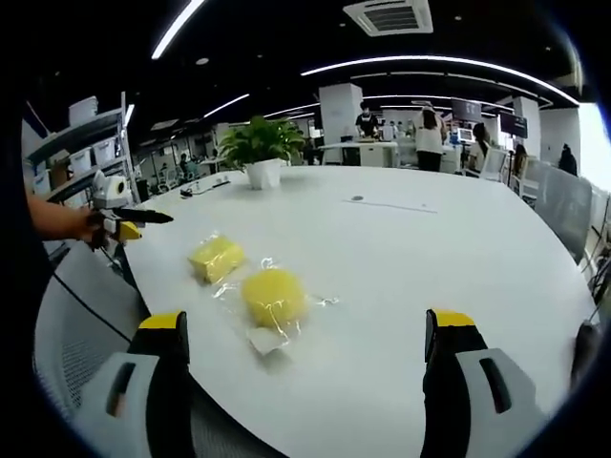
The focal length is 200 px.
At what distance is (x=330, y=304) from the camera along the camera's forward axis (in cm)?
25.1

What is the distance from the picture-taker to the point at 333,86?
4635 millimetres

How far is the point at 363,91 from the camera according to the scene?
5.118m

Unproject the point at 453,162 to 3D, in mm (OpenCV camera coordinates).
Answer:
(2295, -988, 2414)

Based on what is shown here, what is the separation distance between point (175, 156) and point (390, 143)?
5.889 m

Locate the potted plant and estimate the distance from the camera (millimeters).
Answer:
(260, 153), 778 millimeters

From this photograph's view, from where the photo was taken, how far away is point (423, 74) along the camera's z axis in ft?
11.049

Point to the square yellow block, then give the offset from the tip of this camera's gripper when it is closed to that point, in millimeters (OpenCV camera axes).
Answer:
(216, 258), offset (-169, 1, 194)

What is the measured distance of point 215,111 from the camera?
482.2cm

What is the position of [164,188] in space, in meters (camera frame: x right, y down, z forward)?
(-3.858, -1.014, 4.392)

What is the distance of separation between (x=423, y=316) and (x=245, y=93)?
576.0cm

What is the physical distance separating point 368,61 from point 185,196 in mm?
3989

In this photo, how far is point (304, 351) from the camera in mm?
191

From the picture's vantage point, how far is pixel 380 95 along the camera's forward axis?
16.209 ft

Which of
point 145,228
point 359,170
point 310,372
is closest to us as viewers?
point 310,372

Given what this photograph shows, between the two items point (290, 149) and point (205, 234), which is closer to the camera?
point (205, 234)

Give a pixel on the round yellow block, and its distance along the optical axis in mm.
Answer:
(274, 296), 230 mm

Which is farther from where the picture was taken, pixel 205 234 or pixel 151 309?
pixel 205 234

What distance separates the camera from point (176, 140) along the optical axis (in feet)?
16.330

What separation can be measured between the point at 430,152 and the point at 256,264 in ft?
8.557
